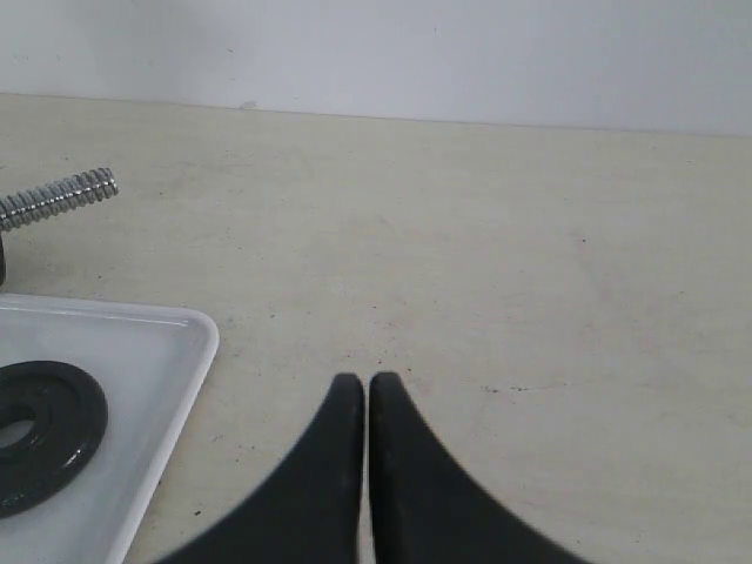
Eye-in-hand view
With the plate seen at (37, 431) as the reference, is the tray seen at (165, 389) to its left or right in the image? right
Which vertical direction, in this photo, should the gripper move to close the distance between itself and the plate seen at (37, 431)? down
